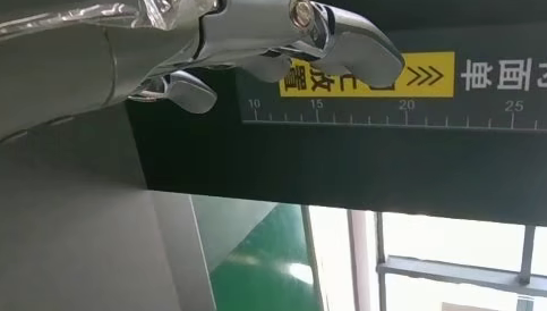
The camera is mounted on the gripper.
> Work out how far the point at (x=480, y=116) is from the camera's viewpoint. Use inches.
9.4
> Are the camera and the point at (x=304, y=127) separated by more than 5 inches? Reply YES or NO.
YES
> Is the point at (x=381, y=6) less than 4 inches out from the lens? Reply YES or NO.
NO
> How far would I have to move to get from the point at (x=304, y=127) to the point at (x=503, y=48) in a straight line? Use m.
0.111
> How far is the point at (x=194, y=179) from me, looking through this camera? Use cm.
33.7
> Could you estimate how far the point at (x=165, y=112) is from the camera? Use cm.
32.8
